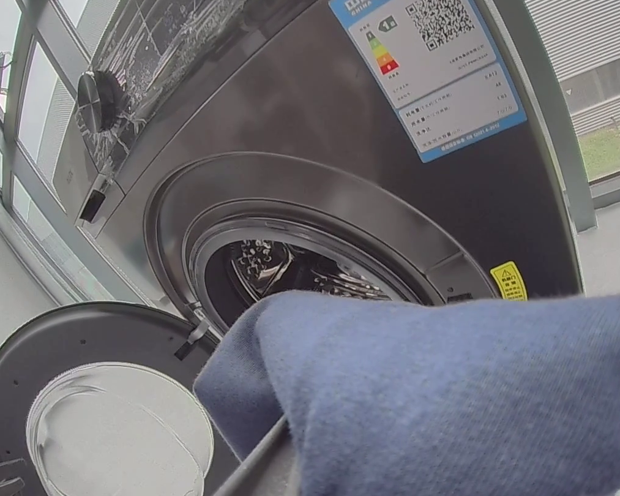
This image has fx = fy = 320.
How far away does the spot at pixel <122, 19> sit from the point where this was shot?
Estimated at 20.3 centimeters.
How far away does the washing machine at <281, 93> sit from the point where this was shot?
Estimated at 19.4 centimeters.
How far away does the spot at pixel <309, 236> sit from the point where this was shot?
Estimated at 27.5 centimeters.
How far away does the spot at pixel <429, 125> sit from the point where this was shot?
Estimated at 16.9 centimeters.
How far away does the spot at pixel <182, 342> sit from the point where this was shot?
Estimated at 46.2 centimeters.
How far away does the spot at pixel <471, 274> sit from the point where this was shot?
Estimated at 22.8 centimeters.
